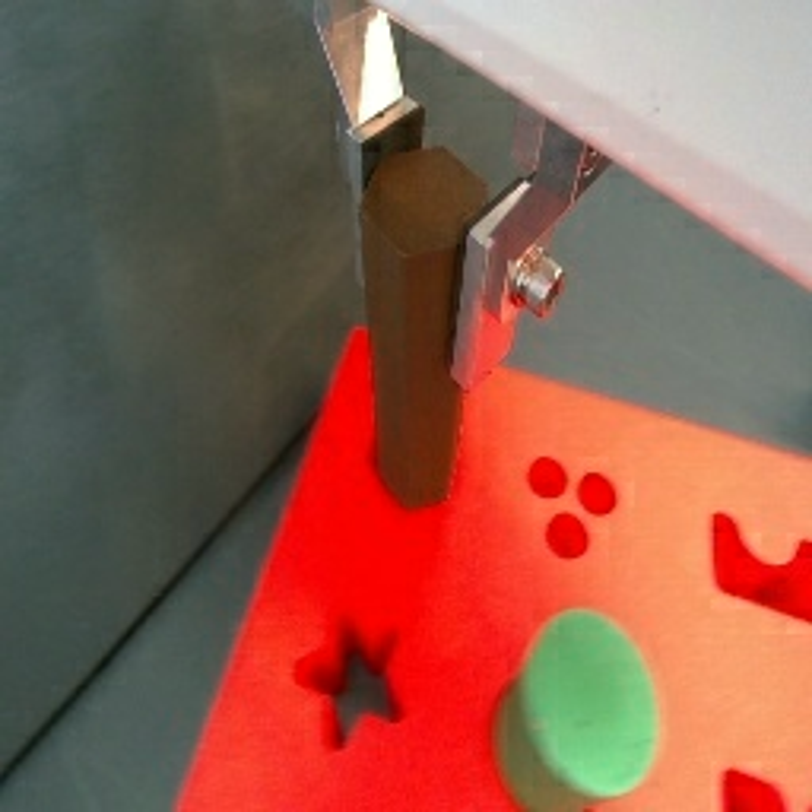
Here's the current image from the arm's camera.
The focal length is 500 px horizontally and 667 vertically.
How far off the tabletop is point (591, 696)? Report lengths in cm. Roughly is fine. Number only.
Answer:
10
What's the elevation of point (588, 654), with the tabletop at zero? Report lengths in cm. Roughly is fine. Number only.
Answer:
10
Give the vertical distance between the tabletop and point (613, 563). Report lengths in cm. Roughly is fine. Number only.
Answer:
5
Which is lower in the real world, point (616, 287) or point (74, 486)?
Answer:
point (616, 287)
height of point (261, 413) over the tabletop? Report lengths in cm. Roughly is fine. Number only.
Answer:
2
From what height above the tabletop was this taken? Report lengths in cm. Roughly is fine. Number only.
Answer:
23
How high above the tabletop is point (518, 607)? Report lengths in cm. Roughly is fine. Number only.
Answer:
5
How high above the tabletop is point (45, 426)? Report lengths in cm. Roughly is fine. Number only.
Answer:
6
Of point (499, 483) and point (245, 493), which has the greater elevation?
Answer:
point (499, 483)
